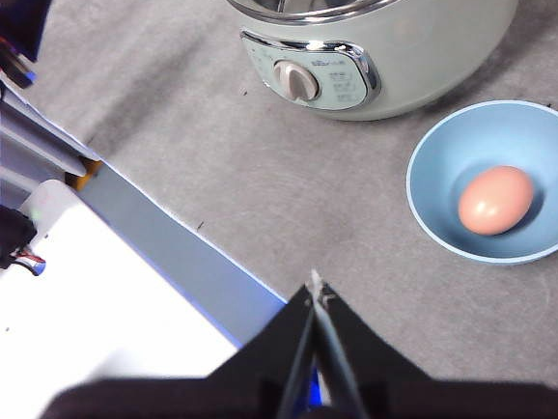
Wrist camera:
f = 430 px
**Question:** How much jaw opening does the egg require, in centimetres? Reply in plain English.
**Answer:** About 5.6 cm.

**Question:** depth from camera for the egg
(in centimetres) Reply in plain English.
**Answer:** 30.5 cm or so.

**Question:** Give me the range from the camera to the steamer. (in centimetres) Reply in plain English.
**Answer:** 30.9 cm from the camera.

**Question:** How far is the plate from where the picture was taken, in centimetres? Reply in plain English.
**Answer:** Approximately 33.6 cm.

